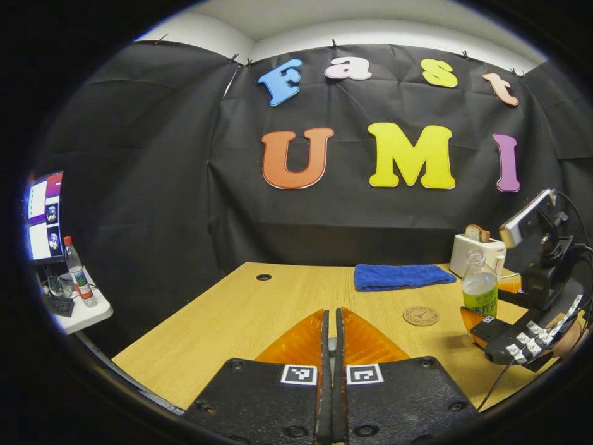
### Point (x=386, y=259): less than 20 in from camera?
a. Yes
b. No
b.

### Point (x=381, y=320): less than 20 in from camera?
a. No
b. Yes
b.

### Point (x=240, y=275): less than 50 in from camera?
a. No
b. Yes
b.

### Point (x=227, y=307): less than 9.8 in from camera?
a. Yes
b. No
b.

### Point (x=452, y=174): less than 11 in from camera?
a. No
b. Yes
a.

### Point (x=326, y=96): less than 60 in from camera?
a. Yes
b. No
a.

